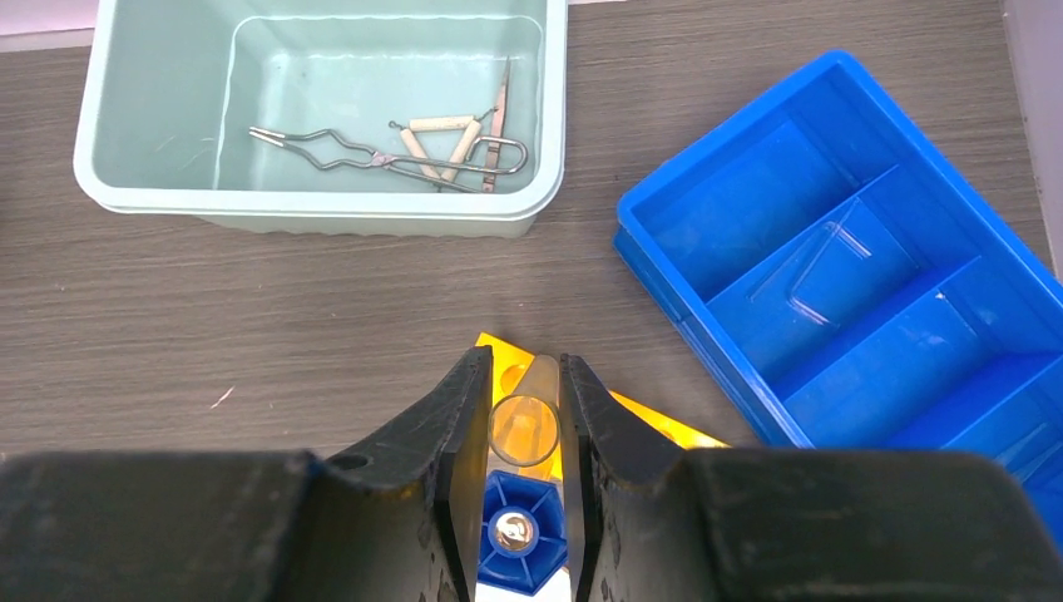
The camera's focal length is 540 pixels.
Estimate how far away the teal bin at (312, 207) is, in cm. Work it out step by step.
Physical size ≈ 29.1 cm
Edge pixels: (80, 111), (564, 119)
Size in pixels = √((564 - 80)² + (119 - 111)²) = 484 px
Distance from the camera = focal length × physical size / size in pixels = 540 × 29.1 / 484 = 32.5 cm
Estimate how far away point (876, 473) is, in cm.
3.4
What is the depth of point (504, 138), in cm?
45.3
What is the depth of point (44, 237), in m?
0.470
